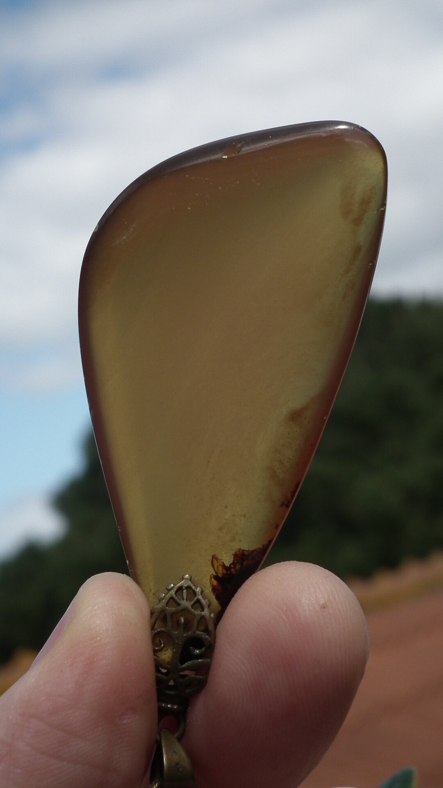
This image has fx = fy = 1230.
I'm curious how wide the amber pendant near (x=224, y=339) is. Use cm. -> 3.2 centimeters.
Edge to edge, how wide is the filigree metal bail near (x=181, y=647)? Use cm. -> 0.7 centimeters.
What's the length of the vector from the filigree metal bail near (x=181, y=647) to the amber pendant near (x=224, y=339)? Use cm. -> 3.6 centimeters.
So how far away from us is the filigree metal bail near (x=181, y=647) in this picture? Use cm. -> 14.0 centimeters.
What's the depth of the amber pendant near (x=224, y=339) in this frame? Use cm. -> 14.6 centimeters.
